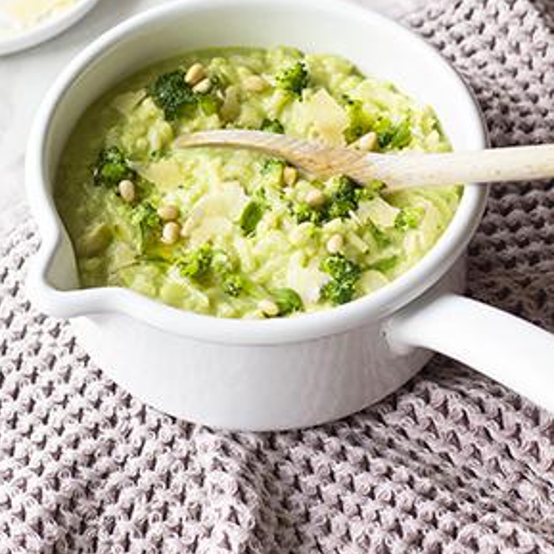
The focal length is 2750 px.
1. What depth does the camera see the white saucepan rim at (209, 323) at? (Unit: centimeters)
95.4 centimeters
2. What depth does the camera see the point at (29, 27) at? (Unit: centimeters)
115.0 centimeters
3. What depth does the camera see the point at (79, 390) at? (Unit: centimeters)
102.7 centimeters
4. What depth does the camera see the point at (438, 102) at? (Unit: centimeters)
102.9 centimeters
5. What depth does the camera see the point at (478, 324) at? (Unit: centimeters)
95.4 centimeters
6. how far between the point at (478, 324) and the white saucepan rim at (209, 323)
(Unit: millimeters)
93 millimeters
